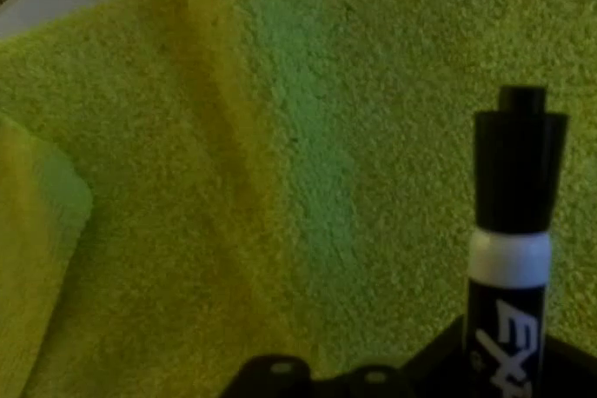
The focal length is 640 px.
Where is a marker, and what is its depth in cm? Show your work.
Pixel: (520, 131)
Edge pixels: (469, 279), (546, 287)
Size in pixels = sqrt((546 - 469)**2 + (287 - 279)**2) = 77 px
Real size ~ 1.5 cm
Distance from the camera = focal length * real size / size in pixels = 640 * 1.5 / 77 = 12.5 cm
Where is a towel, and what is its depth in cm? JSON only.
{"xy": [249, 98], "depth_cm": 19.1}
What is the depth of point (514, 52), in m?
0.180
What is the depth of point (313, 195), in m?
0.192
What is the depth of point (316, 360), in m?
0.198
